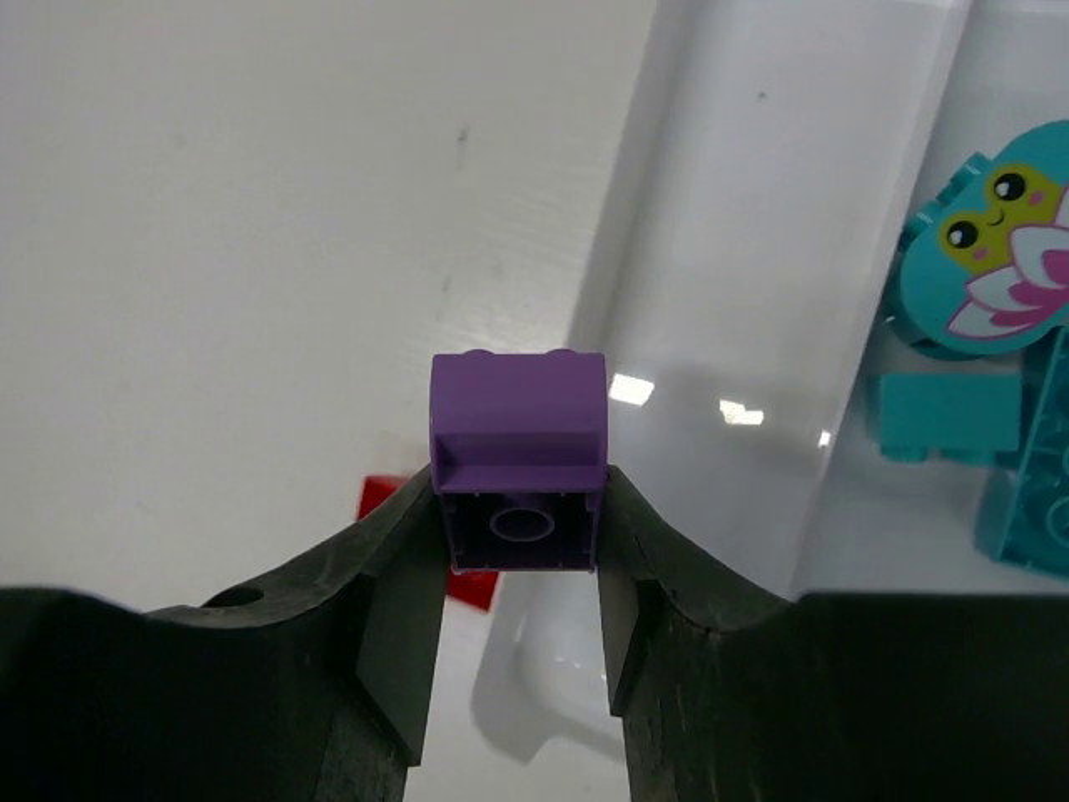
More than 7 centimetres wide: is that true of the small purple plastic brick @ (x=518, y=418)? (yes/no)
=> No
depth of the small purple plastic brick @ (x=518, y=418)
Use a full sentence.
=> The estimated depth of the small purple plastic brick @ (x=518, y=418) from the camera is 12.0 centimetres.
